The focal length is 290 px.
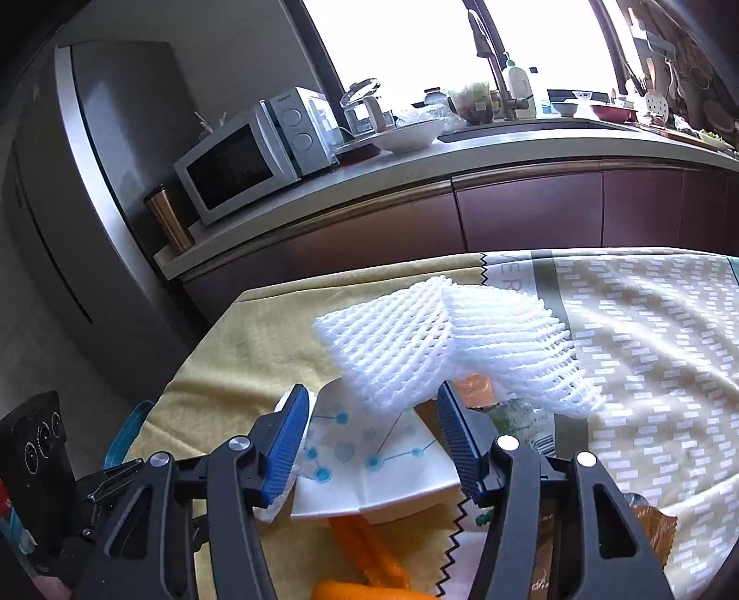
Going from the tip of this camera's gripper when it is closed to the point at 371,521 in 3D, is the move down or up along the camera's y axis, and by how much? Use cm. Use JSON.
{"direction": "down", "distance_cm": 6.9}

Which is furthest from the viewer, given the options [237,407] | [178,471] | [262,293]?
[262,293]

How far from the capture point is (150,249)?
590mm

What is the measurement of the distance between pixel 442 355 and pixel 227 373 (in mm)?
243

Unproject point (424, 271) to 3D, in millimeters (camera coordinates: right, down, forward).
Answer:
(55, -51, 291)

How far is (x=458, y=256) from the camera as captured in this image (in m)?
0.282

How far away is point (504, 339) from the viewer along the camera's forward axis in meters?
0.140

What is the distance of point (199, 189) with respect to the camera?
668 millimetres

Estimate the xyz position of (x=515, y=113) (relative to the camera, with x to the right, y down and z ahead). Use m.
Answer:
(0.478, -0.687, 0.671)

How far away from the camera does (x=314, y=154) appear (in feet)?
2.012

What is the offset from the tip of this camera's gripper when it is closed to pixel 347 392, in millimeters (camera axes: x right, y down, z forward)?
(-15, 3, 22)

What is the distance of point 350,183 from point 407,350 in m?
0.422

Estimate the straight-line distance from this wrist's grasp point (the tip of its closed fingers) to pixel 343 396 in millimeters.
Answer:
27

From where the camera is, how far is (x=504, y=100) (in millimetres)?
650

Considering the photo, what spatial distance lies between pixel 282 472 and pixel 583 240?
0.654 metres

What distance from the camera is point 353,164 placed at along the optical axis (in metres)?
0.613

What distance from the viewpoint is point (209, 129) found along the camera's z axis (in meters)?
0.686

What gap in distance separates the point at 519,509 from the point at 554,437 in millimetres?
113

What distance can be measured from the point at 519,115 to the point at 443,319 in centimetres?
97.2

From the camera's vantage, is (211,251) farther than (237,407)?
Yes

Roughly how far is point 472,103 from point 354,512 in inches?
39.33

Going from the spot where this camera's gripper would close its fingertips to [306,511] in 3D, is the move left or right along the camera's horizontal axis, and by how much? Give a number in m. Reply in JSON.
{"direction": "left", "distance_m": 0.033}

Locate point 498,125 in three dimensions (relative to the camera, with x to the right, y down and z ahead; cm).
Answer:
(40.0, -61.3, 67.7)

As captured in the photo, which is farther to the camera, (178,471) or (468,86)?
(468,86)

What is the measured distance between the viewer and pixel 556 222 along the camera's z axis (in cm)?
45.7

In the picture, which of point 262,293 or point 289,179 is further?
point 289,179

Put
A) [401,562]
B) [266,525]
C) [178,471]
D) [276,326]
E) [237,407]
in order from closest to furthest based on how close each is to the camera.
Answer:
[178,471] < [401,562] < [266,525] < [237,407] < [276,326]
